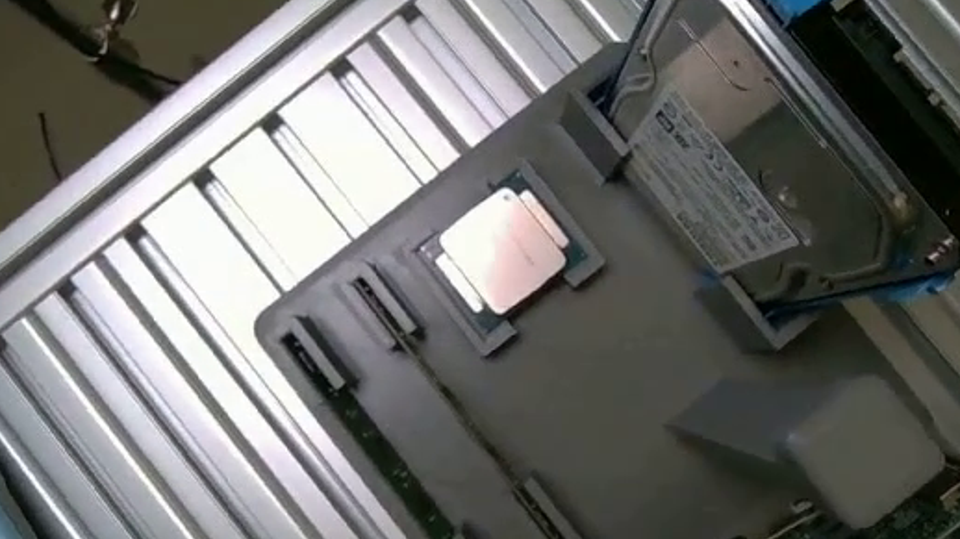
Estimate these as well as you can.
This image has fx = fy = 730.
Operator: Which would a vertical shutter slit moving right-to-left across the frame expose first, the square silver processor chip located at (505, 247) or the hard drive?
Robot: the hard drive
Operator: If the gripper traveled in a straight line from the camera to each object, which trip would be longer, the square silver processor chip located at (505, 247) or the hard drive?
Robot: the square silver processor chip
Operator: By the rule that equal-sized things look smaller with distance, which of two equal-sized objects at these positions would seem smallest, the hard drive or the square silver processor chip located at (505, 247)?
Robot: the square silver processor chip
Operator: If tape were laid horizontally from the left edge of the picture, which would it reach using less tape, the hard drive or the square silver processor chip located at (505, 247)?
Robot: the square silver processor chip
